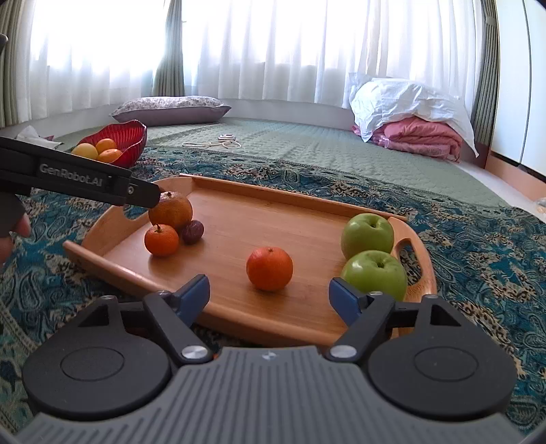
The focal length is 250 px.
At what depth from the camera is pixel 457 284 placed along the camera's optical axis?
23.5cm

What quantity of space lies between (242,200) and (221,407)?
13.85 inches

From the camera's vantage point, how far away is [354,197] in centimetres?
45.6

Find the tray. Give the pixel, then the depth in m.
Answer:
[300, 196], 0.378 m

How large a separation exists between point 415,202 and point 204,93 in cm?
163.6

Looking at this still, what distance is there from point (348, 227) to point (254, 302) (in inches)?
4.78

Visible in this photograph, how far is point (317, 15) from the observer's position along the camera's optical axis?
123.3 cm

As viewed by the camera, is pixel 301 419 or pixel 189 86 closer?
pixel 301 419

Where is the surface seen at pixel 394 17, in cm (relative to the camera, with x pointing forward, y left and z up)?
(111.1, -80.8, 129.4)

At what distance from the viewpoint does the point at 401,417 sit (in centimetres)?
3.2

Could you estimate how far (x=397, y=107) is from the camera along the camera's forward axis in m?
1.10

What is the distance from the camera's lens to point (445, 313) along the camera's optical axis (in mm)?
70

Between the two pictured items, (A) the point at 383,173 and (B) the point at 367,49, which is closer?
(A) the point at 383,173

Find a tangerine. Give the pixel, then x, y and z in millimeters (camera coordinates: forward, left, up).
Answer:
(269, 268), at (206, 0, -42)

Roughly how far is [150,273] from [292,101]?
5.202 ft

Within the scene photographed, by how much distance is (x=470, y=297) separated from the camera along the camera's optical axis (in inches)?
8.37

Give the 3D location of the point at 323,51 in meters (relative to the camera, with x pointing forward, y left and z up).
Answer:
(1.340, -0.340, 1.045)

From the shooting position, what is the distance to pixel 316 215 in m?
0.36

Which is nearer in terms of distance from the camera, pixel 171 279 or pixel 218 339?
pixel 218 339
